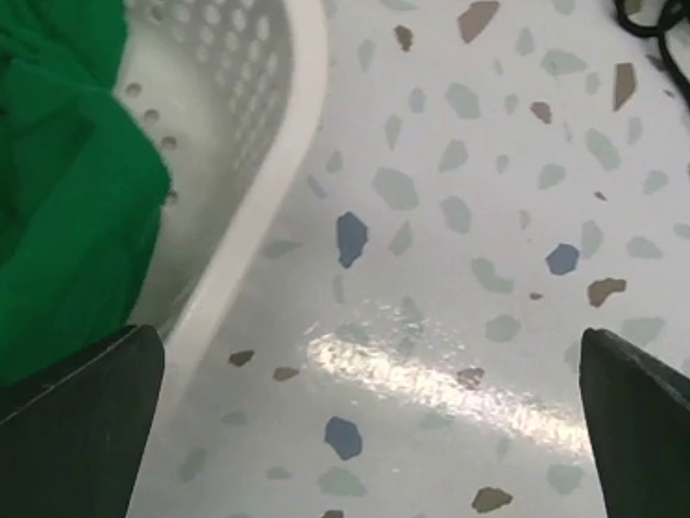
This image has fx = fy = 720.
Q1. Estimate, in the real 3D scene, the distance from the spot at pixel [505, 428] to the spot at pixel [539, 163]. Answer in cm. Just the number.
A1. 11.0

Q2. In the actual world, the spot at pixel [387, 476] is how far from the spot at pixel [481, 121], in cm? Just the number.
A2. 14.7

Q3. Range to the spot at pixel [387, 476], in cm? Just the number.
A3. 26.1

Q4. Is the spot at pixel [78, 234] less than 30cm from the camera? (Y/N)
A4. Y

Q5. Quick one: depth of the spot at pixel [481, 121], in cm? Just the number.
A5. 29.9

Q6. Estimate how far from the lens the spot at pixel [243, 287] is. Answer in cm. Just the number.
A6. 26.7

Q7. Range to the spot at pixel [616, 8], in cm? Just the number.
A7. 32.2

